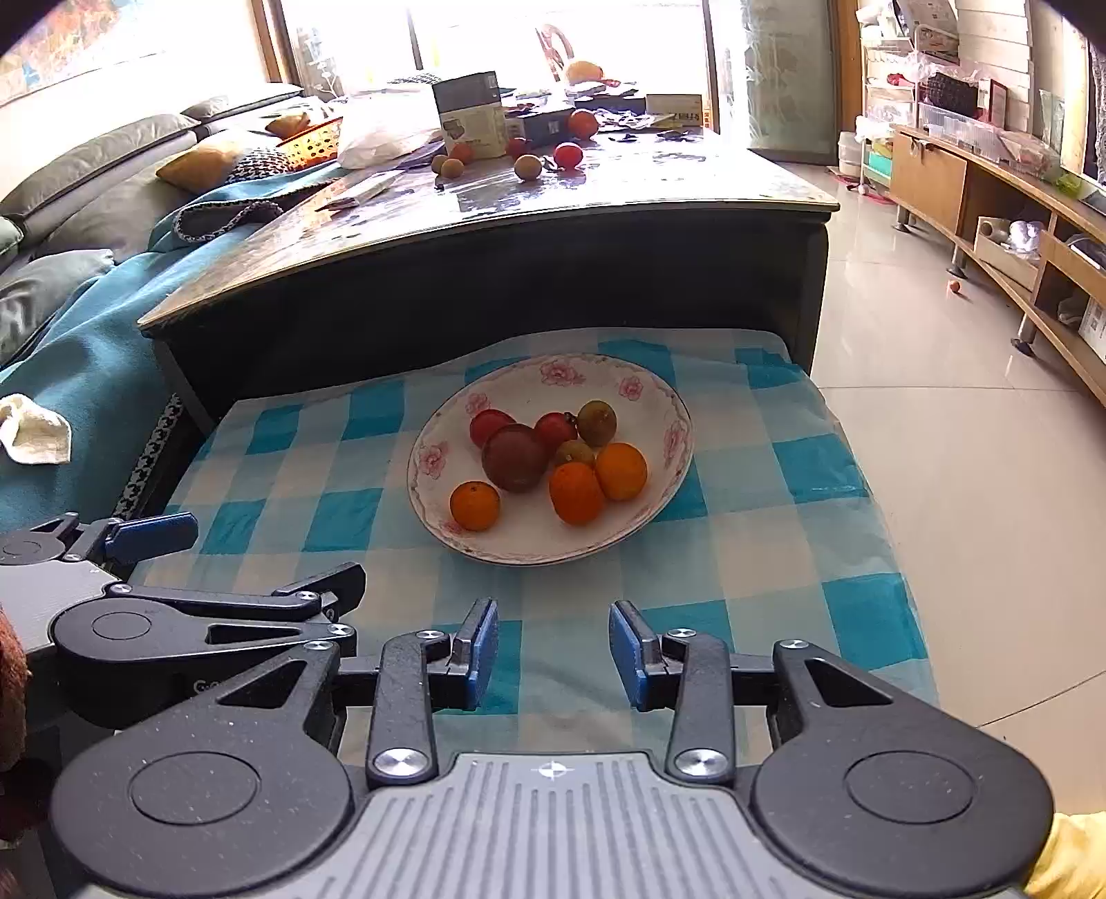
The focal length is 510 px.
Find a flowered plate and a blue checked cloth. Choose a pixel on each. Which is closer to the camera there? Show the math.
Flowered plate: pixel (527, 535), depth ≈ 30.6 cm
Blue checked cloth: pixel (769, 544), depth ≈ 27.7 cm
Compare the depths: 27.7 < 30.6
Closer: blue checked cloth
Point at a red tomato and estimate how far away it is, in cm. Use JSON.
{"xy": [485, 422], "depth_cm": 34.3}
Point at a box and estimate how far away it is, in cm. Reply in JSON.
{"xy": [470, 110], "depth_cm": 53.1}
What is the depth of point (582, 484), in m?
0.285
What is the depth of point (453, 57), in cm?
210.4
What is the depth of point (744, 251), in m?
0.340
